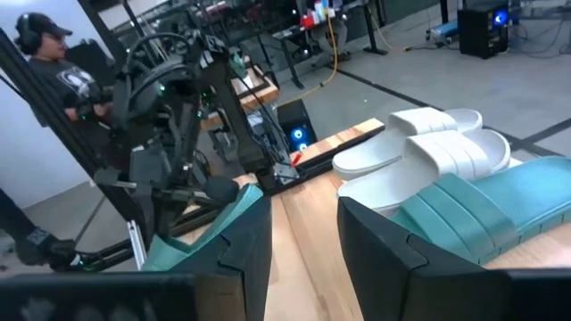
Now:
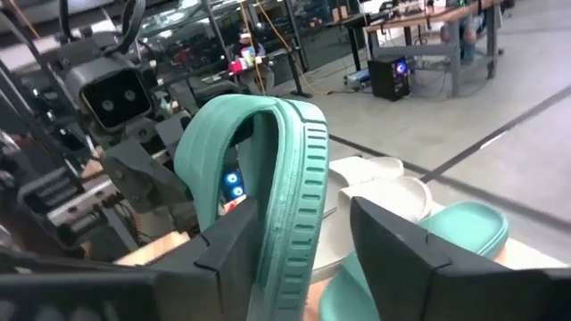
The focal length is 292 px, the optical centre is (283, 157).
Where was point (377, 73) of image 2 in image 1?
[468, 25]
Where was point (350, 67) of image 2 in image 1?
[435, 19]
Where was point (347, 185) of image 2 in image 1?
[415, 133]
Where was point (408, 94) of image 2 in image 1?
[505, 50]
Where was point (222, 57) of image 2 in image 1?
[294, 11]
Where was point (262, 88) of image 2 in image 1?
[334, 44]
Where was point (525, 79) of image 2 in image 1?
out of view
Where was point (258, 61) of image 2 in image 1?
[331, 14]
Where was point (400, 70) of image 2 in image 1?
[498, 21]
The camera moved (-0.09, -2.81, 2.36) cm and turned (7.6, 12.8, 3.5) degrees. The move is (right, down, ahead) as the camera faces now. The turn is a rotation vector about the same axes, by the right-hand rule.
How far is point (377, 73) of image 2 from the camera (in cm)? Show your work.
In image 1: (468, 25)
Lens distortion: small
Without the rotation = (468, 25) rotated by (-7.6, -12.8, -3.5) degrees = (375, 72)
Parallax in x = 375 - 377 = -2 px, too small to triangulate
Depth ~ 354.6 cm
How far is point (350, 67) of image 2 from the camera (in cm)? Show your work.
In image 1: (435, 19)
Lens distortion: small
Without the rotation = (435, 19) rotated by (-7.6, -12.8, -3.5) degrees = (348, 67)
Parallax in x = 348 - 350 = -2 px, too small to triangulate
Depth ~ 503.7 cm
